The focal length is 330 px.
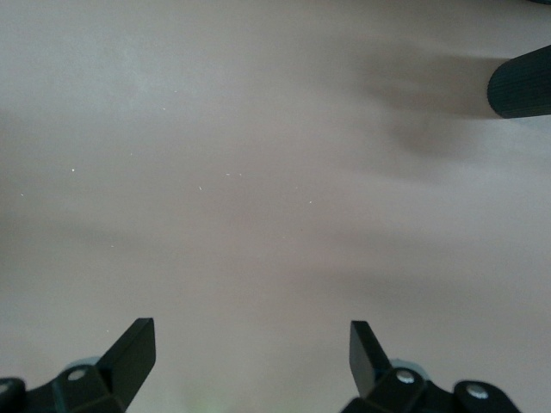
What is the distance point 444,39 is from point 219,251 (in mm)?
523

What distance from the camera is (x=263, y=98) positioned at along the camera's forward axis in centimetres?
55.3

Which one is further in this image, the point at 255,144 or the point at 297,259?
the point at 297,259

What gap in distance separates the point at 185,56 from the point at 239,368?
581 millimetres

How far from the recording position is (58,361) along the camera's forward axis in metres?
0.647

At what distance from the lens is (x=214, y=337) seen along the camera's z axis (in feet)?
2.099

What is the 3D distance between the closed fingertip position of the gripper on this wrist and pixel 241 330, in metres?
0.509

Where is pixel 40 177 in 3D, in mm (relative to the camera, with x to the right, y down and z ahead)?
(-414, -53, 575)

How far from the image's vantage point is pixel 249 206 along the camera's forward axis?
589 millimetres

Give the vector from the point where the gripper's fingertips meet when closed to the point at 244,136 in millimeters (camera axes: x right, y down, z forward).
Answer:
(-46, -181, 401)

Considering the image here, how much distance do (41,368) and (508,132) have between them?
973 millimetres

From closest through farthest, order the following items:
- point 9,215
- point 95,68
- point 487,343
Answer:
point 95,68, point 9,215, point 487,343

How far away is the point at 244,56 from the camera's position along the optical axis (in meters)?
0.539

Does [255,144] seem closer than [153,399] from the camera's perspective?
Yes

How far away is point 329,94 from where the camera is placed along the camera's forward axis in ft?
1.813

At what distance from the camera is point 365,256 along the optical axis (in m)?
0.610

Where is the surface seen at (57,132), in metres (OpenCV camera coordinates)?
(-0.374, -0.129, 0.560)

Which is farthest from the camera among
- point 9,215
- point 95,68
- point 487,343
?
point 487,343

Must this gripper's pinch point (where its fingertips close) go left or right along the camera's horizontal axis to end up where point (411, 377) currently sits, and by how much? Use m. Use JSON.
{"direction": "right", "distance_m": 0.052}

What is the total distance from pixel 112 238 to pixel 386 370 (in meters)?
0.590

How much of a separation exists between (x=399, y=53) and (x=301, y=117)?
0.189 meters

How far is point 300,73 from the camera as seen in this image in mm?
546

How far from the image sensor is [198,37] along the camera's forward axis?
53.3 cm

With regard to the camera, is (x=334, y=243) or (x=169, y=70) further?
(x=334, y=243)

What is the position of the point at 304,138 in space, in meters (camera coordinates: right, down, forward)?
(0.045, -0.119, 0.566)

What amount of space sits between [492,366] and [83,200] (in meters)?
0.844

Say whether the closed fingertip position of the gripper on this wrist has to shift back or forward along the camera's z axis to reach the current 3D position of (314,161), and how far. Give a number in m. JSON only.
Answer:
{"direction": "forward", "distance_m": 0.411}
